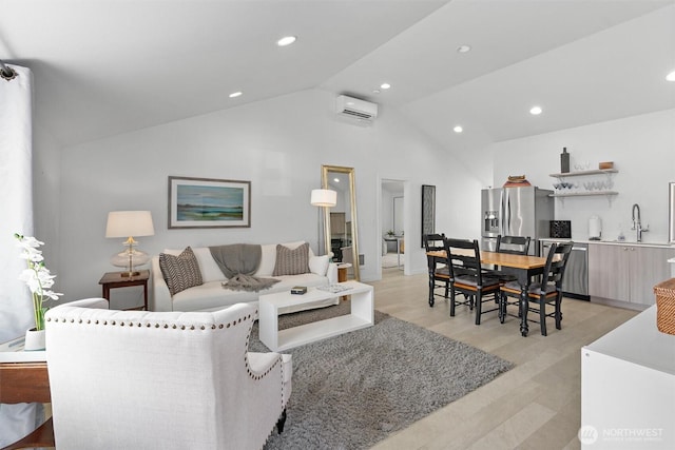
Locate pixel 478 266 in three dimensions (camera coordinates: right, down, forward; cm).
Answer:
(150, 44, 350)

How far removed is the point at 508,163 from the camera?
20.1 feet

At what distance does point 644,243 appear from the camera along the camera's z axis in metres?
4.21

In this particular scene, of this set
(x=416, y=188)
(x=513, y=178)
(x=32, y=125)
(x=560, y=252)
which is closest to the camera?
(x=32, y=125)

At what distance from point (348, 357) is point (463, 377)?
2.99 ft

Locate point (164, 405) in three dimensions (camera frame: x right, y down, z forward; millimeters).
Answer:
(-620, 644, 1171)

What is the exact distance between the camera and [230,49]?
247 centimetres

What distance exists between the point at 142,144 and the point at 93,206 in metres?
0.92

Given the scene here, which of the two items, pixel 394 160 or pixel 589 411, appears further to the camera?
pixel 394 160

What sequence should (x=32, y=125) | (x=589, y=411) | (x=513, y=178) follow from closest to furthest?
(x=589, y=411), (x=32, y=125), (x=513, y=178)

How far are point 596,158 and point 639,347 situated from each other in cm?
511

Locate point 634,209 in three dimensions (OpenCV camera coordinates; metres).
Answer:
(4.16, -0.22, 4.60)

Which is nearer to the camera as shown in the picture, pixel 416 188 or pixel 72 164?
pixel 72 164

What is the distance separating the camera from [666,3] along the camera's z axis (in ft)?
10.1

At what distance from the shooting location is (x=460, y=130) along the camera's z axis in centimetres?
642

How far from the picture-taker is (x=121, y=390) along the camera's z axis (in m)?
1.17

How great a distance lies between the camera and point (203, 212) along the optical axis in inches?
175

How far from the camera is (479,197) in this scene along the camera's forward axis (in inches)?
315

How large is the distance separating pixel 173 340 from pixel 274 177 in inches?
161

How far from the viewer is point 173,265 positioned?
12.1 ft

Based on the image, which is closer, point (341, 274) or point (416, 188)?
point (341, 274)

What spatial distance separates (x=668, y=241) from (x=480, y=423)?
4.33 meters

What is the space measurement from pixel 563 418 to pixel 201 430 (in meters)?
2.05
